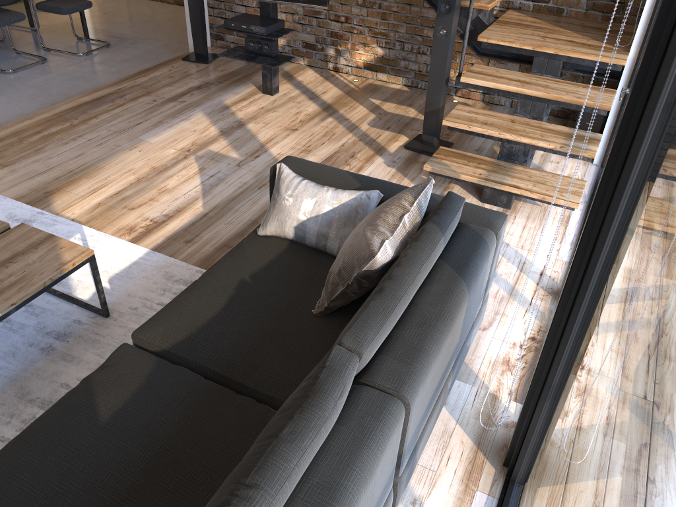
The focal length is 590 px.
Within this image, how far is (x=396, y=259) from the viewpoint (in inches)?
74.7

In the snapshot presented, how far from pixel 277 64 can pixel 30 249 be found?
2.53 meters

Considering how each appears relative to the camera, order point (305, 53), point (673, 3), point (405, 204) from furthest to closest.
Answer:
1. point (305, 53)
2. point (405, 204)
3. point (673, 3)

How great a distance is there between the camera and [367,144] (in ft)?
13.3

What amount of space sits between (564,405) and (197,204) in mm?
2628

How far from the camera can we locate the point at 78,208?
3.23m

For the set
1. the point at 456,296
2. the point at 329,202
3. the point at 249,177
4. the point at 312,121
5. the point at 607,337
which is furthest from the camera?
the point at 312,121

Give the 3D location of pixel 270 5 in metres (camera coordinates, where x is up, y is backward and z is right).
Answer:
(1.89, -4.31, -0.50)

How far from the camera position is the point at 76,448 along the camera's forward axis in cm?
156

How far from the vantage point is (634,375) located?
477mm

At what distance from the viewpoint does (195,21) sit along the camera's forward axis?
517 cm

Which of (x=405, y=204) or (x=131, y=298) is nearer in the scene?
(x=405, y=204)

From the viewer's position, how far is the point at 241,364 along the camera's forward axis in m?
1.86

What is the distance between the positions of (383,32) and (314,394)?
417 centimetres

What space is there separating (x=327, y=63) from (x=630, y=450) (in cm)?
521

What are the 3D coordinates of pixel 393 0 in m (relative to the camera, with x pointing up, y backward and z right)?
(2.10, -4.69, 0.44)

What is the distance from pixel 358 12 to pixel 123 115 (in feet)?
6.85

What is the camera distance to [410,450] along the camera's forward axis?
1725 mm

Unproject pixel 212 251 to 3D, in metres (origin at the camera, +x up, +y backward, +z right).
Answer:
(0.06, -2.96, -0.63)

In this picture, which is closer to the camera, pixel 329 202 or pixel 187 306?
pixel 187 306

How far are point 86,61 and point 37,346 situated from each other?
4.35 m

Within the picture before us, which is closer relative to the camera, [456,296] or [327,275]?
[456,296]

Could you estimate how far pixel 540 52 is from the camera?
363 cm
